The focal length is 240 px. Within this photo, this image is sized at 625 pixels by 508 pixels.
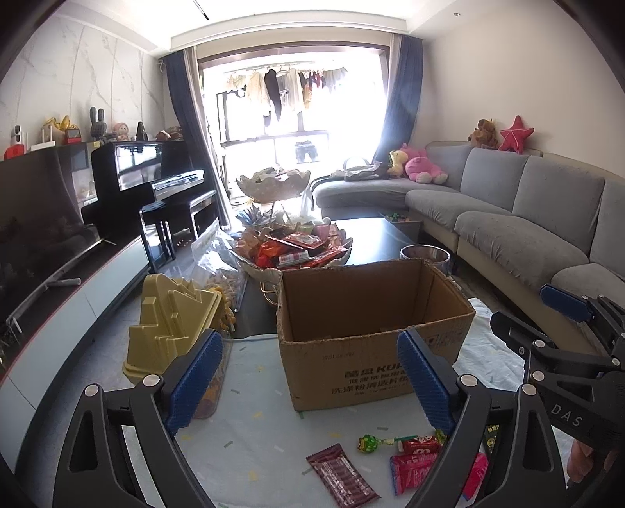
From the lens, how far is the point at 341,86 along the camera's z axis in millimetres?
2709

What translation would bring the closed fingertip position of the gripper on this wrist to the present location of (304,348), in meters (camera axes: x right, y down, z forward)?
(-0.005, 0.046, 0.095)

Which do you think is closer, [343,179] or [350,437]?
[350,437]

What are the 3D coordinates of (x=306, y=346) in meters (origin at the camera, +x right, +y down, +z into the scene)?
(-0.003, 0.078, 0.225)

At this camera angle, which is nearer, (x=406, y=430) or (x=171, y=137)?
(x=406, y=430)

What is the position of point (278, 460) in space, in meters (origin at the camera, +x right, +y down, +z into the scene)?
(-0.039, 0.242, 0.226)

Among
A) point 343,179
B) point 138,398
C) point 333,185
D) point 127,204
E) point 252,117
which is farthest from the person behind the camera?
point 252,117

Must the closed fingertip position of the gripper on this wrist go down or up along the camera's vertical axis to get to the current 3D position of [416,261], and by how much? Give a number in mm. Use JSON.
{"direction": "up", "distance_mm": 42}

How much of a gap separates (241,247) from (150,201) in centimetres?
119.8

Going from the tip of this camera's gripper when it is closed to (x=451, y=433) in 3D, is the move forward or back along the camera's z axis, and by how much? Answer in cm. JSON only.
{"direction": "back", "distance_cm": 8.1}

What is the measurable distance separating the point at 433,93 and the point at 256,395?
331.8 cm

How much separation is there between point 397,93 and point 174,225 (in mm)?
2791

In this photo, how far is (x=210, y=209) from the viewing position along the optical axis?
2.323 metres

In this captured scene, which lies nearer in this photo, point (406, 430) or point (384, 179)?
point (406, 430)

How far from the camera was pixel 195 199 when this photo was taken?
1879 millimetres

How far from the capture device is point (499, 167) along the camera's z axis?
128.1 centimetres

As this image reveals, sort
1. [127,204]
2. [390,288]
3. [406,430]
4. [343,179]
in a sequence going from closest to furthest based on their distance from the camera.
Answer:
[406,430], [390,288], [127,204], [343,179]

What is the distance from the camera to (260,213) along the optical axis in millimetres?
930

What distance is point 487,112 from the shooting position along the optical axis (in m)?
1.410

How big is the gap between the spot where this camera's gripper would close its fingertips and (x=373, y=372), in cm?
17.1

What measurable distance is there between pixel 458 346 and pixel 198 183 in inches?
96.45

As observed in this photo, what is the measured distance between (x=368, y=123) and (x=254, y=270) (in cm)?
380.2

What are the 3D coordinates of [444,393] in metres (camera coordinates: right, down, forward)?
(0.046, 0.043, 0.064)

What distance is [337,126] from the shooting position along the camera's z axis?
3.487 m

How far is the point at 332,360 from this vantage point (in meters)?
0.237

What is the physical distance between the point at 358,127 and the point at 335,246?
12.001ft

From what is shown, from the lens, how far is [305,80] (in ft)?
8.443
